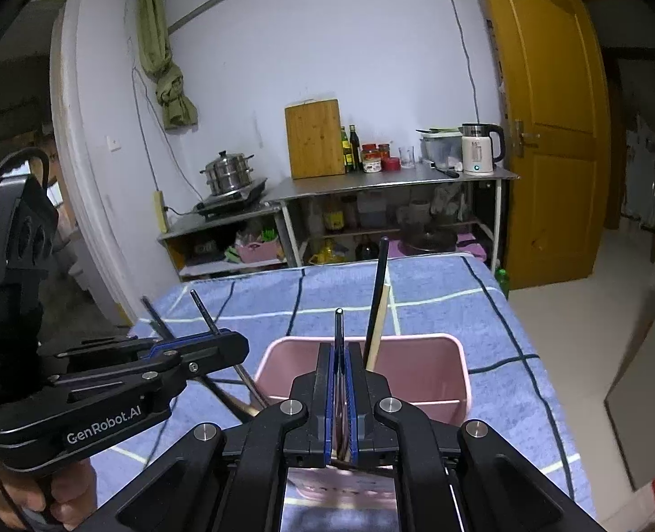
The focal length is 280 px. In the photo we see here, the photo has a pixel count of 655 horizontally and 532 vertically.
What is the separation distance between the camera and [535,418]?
0.667 ft

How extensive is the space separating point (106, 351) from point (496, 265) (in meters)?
1.536

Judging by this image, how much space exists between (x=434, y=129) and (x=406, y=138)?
8.04 inches

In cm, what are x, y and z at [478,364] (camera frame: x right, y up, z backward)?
(19.1, -12.1, -29.7)

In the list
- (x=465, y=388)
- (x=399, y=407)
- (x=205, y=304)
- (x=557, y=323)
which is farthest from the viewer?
(x=557, y=323)

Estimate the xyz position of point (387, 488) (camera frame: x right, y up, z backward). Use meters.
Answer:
(0.044, -0.167, -0.156)

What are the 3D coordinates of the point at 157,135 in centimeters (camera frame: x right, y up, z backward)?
(-100.1, 78.6, -128.6)

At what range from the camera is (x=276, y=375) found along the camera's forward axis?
20.9 centimetres

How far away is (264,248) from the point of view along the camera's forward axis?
131.4 centimetres

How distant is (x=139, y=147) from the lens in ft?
3.778

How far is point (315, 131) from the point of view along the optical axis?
4.619 ft

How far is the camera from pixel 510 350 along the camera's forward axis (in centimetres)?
29.6

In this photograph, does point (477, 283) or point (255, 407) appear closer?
point (255, 407)

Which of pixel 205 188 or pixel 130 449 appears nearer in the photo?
pixel 130 449

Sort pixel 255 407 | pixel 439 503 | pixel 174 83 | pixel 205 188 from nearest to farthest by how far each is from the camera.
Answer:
pixel 439 503
pixel 255 407
pixel 174 83
pixel 205 188

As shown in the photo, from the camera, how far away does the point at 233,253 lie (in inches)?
54.95

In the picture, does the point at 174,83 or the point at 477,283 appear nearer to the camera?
the point at 477,283

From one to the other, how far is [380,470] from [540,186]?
1527mm

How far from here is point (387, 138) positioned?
1.423m

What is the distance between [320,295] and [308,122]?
123.9 cm

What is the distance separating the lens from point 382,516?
0.562 ft

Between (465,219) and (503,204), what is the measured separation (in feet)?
0.837

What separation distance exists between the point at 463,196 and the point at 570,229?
28.70 inches
